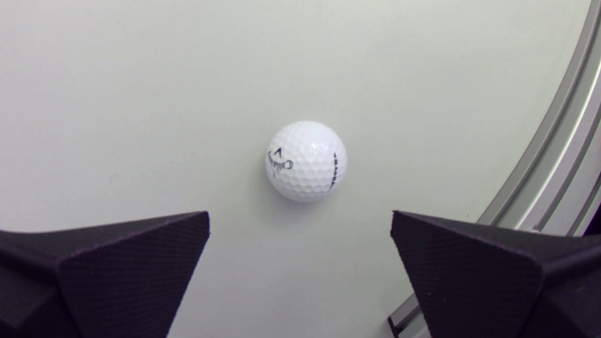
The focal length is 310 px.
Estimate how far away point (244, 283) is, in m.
0.196
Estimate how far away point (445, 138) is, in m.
0.183
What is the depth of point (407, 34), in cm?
17.7
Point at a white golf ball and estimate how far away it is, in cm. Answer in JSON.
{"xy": [306, 160], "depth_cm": 14.3}
